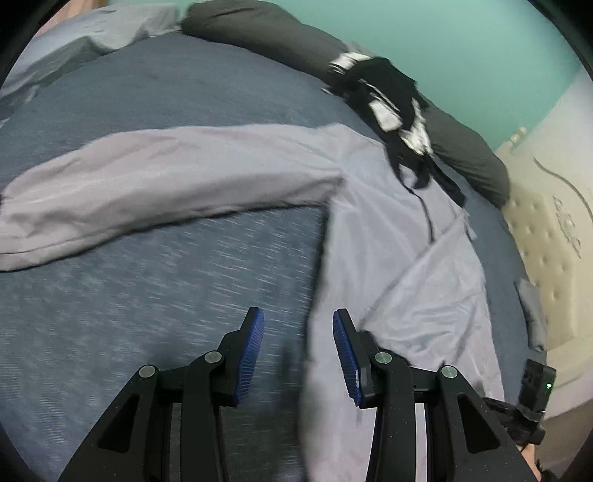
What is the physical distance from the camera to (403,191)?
0.45 m

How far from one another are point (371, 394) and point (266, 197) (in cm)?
21.2

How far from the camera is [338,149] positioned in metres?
0.37

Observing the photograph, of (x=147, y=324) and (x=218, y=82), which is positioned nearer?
(x=147, y=324)

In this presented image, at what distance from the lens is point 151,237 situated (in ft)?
0.60

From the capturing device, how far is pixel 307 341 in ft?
0.68

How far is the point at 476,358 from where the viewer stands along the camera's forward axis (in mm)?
300

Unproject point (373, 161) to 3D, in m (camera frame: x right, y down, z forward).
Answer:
(0.152, -0.184, 0.426)

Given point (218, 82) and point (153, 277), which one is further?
point (218, 82)

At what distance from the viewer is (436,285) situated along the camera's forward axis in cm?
33.9

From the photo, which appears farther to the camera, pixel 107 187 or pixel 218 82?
pixel 218 82

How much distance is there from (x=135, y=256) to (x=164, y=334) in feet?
0.25

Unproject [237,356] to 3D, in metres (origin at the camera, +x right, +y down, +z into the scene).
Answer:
(-0.023, 0.039, 0.076)

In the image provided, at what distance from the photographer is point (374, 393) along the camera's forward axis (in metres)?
0.06

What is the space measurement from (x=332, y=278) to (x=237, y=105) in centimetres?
36.7

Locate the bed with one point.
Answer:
[148, 297]

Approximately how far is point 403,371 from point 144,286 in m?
0.20

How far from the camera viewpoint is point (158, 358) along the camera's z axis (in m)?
0.14
